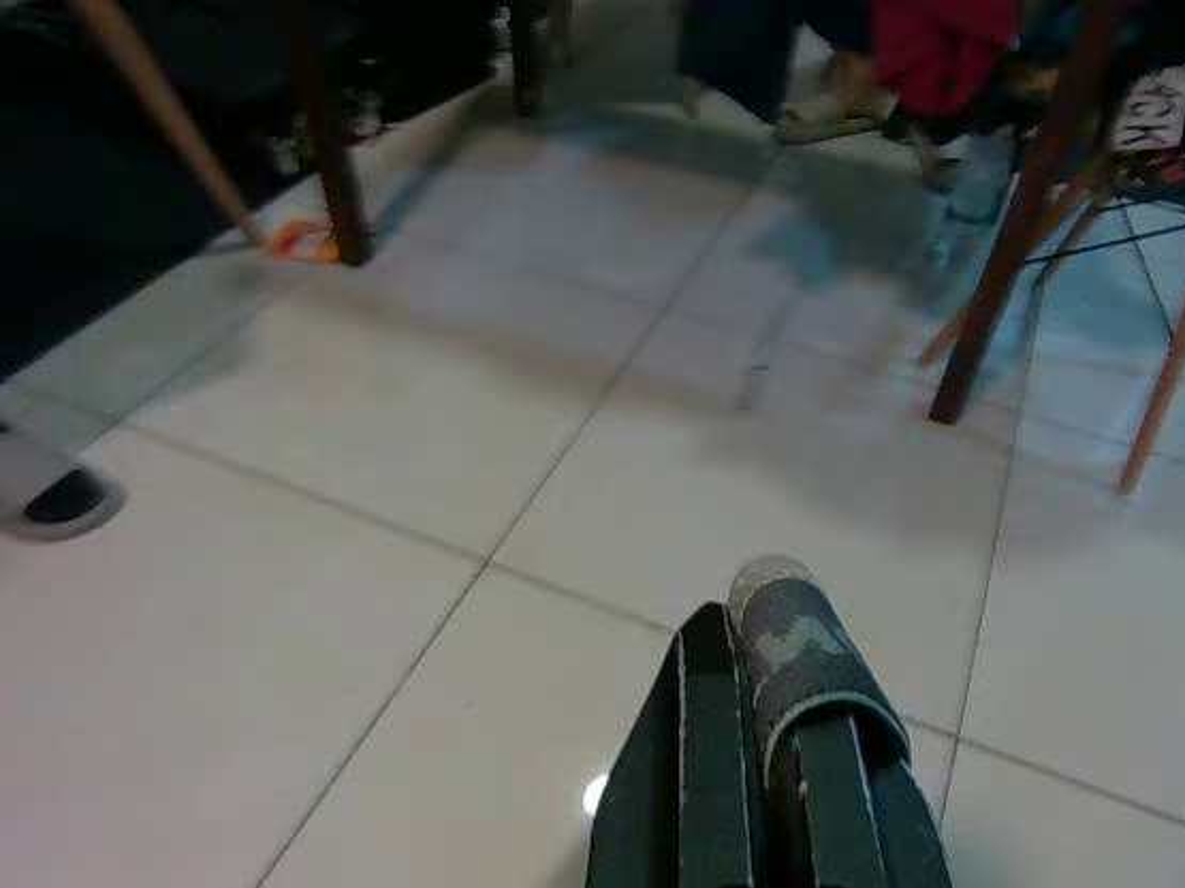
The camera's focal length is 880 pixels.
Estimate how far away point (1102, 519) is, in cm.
114.1
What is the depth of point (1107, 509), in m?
1.153
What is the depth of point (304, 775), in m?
0.858
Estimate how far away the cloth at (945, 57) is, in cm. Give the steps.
Physical span ≈ 11.6 cm
Edge pixels: (876, 57), (1000, 57)
Apparent span = 1000 − 876 = 124 px
Depth = focal length × physical span / apparent span = 880 × 11.6 / 124 = 82.3 cm
